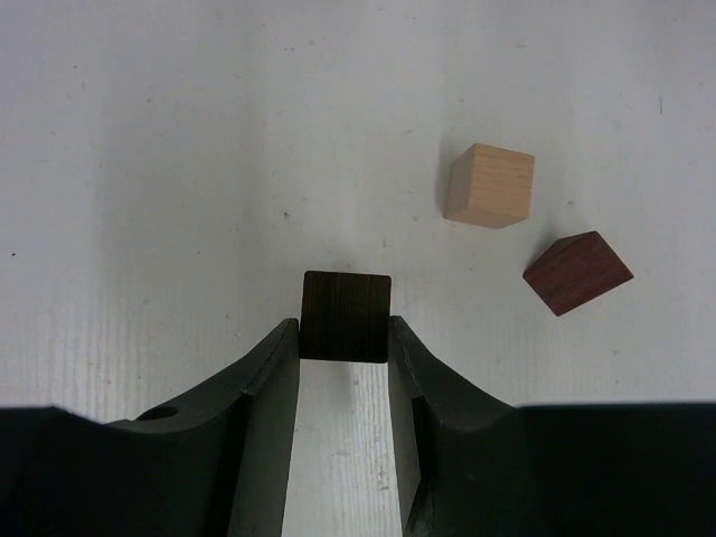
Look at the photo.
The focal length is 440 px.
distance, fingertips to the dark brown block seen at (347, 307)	0.8 cm
